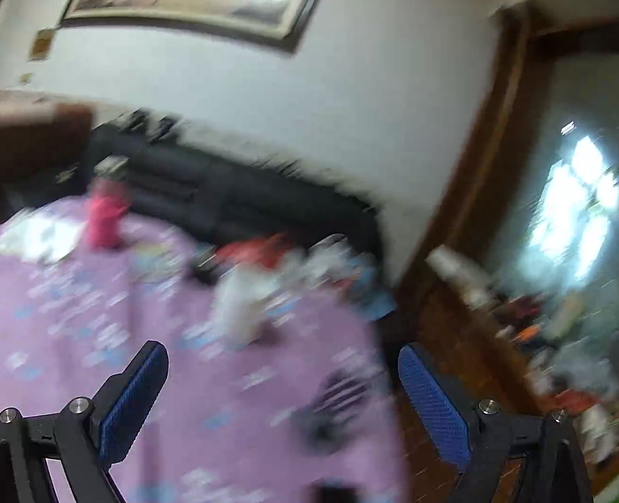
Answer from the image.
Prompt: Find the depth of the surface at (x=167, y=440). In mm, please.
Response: 253 mm

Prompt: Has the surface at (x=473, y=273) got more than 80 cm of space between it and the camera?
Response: yes

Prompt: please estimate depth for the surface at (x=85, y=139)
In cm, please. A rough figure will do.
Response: 126 cm

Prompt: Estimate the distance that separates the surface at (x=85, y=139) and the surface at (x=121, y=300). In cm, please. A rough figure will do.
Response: 153 cm

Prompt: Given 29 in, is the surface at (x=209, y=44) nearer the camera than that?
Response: no

